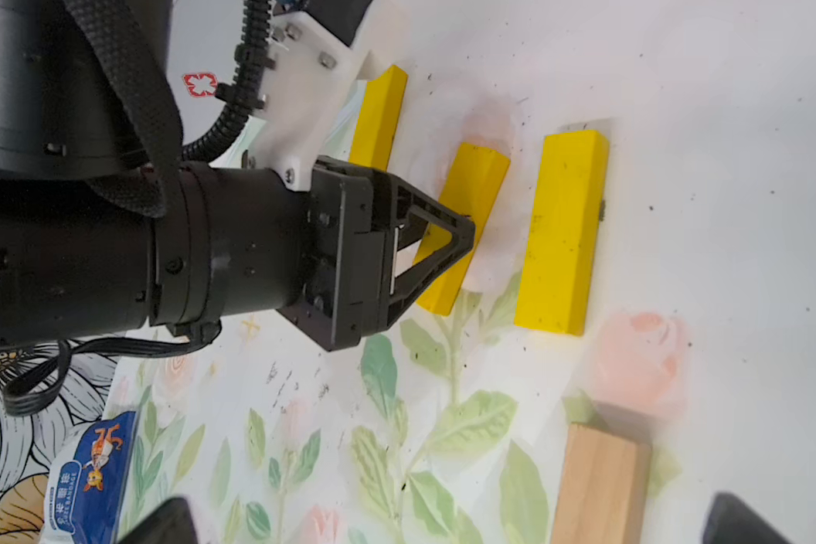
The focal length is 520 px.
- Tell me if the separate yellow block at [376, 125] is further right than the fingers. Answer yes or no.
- No
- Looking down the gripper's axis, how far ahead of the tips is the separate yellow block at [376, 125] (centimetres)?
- 30.1 cm
